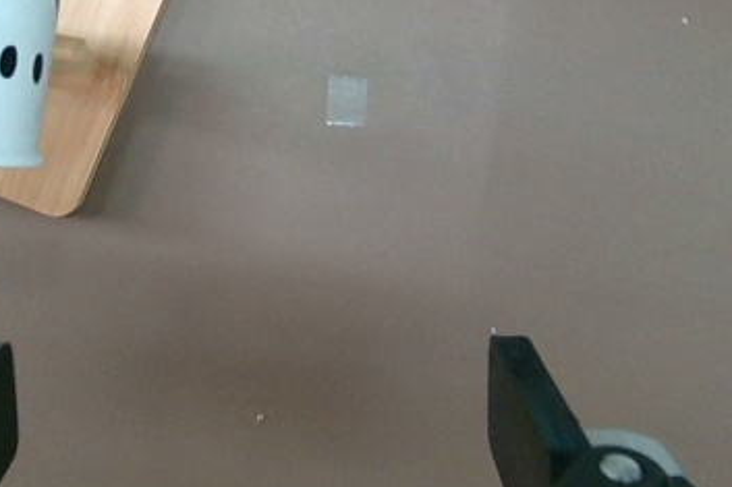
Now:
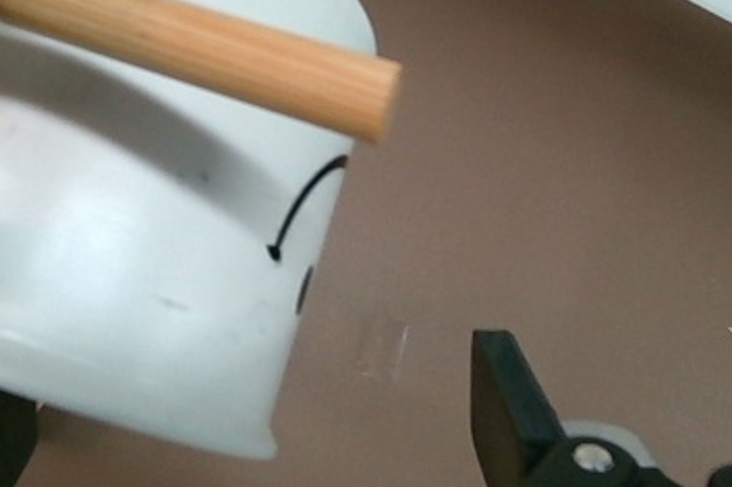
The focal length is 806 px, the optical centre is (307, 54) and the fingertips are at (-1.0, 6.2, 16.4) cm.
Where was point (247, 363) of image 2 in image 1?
out of view
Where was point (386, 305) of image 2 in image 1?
[345, 64]
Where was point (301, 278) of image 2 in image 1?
out of view
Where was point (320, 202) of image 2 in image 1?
out of view
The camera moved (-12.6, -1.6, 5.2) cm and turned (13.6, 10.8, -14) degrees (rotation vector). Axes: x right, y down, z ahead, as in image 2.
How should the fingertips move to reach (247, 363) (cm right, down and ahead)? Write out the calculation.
Same point in image 1: out of view, so can't triangulate
Estimated depth ≈ 12.9 cm
Right of the camera = (x − centre x) × depth / focal length = (247 − 307) × 12.9 / 806 = -1.0 cm
Down from the camera = (y − centre y) × depth / focal length = (363 − 54) × 12.9 / 806 = 4.9 cm
From the fingertips = (right, down, depth) − fingertips = (-1.0, 4.9, 12.9) − (-1.0, 6.2, 16.4) = (0.0, -1.3, -3.5) cm
Is that point where the fingertips would close? maybe
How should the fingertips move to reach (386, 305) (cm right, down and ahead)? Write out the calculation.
Same point in image 1: (345, 64)
Lens distortion: small
Without the rotation = (345, 64) rotated by (-13.6, -10.8, 14) degrees = (164, 250)
Disparity in x = 164 − 386 = -222 px
Pixels from centre = 164 − 307 = -143 px
Depth = (focal length × move right − pixels from centre × move ahead) / disparity = (806 × (-12.6) − (-143) × 5.2) / (-222) = (-10155.6 − (-743.6)) / (-222) = -9412 / (-222) = 42.4 cm
Right of the camera = (x − centre x) × depth / focal length = (386 − 307) × 42.4 / 806 = 4.2 cm
Down from the camera = (y − centre y) × depth / focal length = (305 − 54) × 42.4 / 806 = 13.2 cm
From the fingertips = (right, down, depth) − fingertips = (4.2, 13.2, 42.4) − (-1.0, 6.2, 16.4) = (5.2, 7.0, 26.0) cm
Is that point where the fingertips would close? no
